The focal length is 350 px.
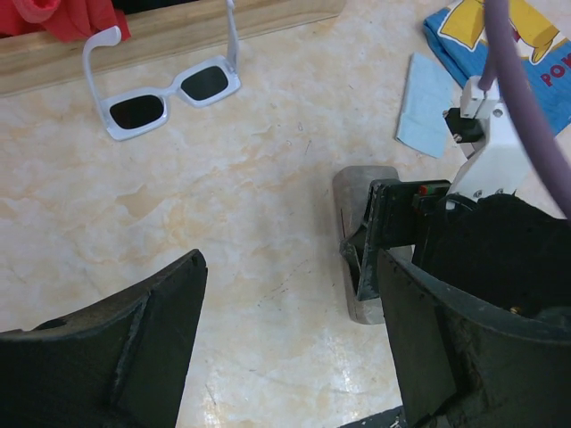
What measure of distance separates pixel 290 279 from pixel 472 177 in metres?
0.195

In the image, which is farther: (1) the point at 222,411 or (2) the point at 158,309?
(1) the point at 222,411

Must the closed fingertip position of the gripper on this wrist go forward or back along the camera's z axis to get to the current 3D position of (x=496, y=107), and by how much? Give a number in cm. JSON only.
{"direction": "forward", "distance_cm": 6.8}

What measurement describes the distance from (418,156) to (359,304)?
20.7 centimetres

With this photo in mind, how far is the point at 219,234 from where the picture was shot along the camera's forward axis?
1.125 ft

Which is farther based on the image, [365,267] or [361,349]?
[361,349]

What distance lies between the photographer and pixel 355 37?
448 millimetres

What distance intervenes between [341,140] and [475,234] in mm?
266

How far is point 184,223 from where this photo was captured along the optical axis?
1.102ft

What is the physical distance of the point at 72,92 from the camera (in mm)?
337

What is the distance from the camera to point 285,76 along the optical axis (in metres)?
0.406

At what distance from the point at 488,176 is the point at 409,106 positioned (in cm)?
24.4

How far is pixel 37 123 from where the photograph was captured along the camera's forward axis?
0.322m

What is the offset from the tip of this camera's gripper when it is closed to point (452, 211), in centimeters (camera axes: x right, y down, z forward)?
(10.5, -2.1, 7.6)

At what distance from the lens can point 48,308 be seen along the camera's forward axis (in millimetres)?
290

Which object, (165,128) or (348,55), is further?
(348,55)

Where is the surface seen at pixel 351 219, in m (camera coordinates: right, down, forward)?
(0.062, 0.005, 0.347)

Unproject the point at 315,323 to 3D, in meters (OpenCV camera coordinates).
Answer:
(0.025, 0.108, 0.348)

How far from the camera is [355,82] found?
16.96 inches

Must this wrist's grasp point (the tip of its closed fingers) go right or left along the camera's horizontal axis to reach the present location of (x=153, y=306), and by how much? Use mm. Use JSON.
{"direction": "left", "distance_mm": 38}

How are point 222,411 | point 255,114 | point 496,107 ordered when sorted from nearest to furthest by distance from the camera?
point 496,107
point 222,411
point 255,114

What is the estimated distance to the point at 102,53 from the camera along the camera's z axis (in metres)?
0.327

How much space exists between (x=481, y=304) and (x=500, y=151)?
15.7 centimetres

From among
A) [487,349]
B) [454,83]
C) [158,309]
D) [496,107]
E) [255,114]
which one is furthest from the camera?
[454,83]

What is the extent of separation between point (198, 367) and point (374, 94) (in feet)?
1.198

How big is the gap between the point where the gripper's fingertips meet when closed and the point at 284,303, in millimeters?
206

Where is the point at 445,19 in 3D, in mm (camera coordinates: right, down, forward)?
(211, -265, 468)
